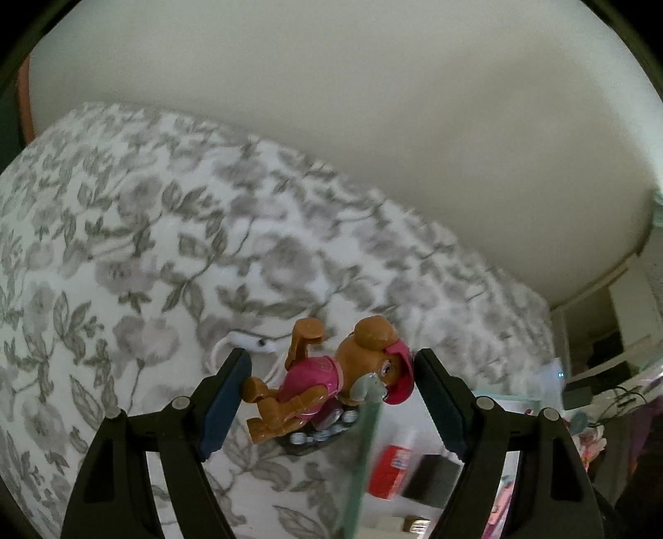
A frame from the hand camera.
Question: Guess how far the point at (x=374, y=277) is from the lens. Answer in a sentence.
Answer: It's 28.1 centimeters away.

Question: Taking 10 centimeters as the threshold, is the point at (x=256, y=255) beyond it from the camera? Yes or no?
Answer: Yes

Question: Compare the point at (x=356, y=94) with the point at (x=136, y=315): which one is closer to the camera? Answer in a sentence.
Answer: The point at (x=136, y=315) sits closer.

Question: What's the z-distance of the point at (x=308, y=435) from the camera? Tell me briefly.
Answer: Somewhere near 15.9 centimeters.

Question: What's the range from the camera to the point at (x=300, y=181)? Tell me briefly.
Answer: 31.9 centimeters from the camera.

